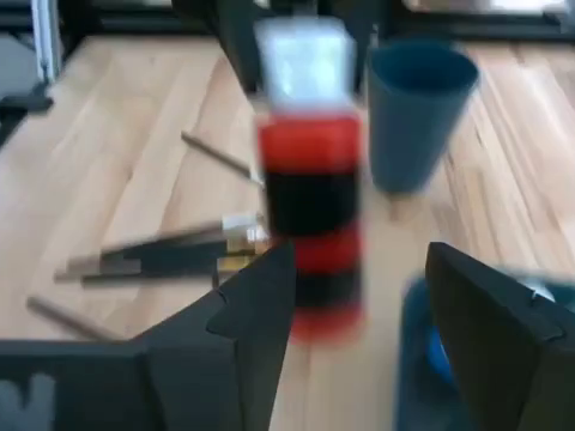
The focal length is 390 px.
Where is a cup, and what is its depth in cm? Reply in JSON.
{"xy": [423, 76], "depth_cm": 33.7}
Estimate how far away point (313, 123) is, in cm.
10.6
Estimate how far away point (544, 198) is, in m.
0.383
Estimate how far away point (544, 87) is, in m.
0.503
